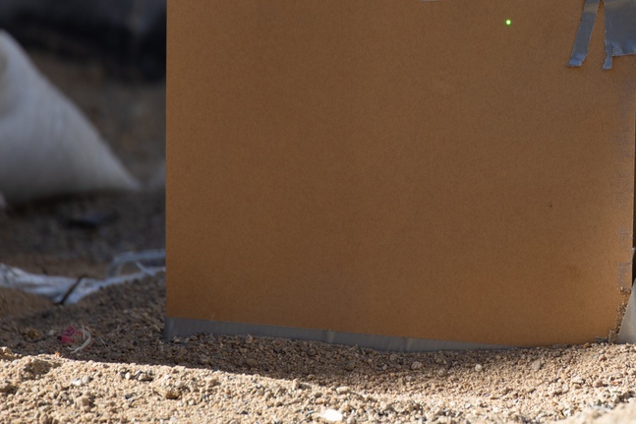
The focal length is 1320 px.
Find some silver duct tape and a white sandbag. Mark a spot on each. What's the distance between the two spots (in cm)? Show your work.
Silver duct tape: at (314, 334), depth ≈ 96.5 cm
White sandbag: at (38, 139), depth ≈ 150.3 cm
Offset across the image ≈ 38.9 cm
Depth offset = 150.3 - 96.5 = 53.8 cm
Straight-line distance = √(offset across the image² + depth offset²) = √(38.9² + 53.8²) = 66.4 cm
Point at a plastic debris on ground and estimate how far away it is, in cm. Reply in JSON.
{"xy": [76, 284], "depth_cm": 119.1}
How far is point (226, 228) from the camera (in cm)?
97.3
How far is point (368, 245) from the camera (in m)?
0.95
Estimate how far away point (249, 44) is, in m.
0.96
